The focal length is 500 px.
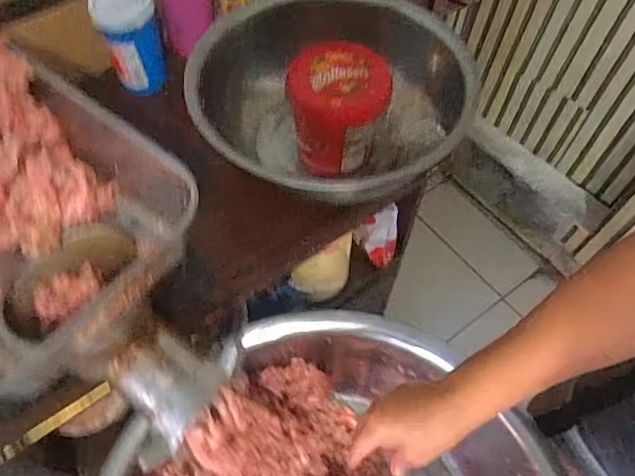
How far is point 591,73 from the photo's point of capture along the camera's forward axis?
1.225m

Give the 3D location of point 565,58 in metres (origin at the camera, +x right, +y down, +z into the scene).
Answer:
(0.582, -0.420, 1.238)

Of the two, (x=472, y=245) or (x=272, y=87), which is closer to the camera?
(x=272, y=87)

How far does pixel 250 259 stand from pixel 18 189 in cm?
39.8

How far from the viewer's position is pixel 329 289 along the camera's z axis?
2.939 feet

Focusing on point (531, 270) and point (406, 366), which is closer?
point (406, 366)

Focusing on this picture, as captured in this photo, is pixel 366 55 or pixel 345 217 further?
pixel 345 217

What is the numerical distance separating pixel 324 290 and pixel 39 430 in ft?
1.641

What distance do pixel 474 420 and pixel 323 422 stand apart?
0.335 m

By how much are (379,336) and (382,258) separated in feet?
0.791

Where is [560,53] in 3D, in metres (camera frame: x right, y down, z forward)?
(0.575, -0.437, 1.250)

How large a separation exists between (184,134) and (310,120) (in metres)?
0.342

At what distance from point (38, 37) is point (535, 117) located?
46.13 inches

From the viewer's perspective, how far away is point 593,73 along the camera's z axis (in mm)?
1220

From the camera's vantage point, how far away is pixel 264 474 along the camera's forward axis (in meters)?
0.576

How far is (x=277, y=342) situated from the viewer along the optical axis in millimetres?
739

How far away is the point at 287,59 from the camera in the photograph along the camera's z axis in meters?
0.760

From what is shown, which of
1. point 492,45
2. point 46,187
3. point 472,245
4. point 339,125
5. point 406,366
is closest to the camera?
point 46,187

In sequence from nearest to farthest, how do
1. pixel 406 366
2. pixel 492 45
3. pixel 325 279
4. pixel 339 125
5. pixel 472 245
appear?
pixel 339 125
pixel 406 366
pixel 325 279
pixel 492 45
pixel 472 245

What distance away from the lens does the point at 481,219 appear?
1.505 m

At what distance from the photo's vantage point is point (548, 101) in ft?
4.336

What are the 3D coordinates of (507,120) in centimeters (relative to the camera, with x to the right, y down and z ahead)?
(52.7, -32.4, 144.6)

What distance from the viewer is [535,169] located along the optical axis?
1.435 metres
